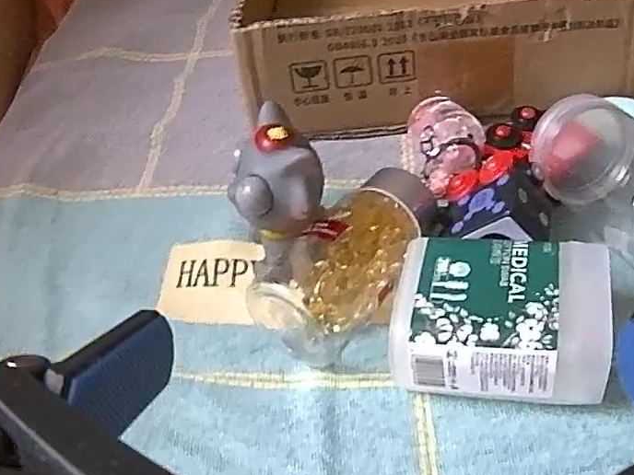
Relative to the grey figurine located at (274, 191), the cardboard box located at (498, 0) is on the right in the image.
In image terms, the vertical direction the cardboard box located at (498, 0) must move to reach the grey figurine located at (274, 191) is down.
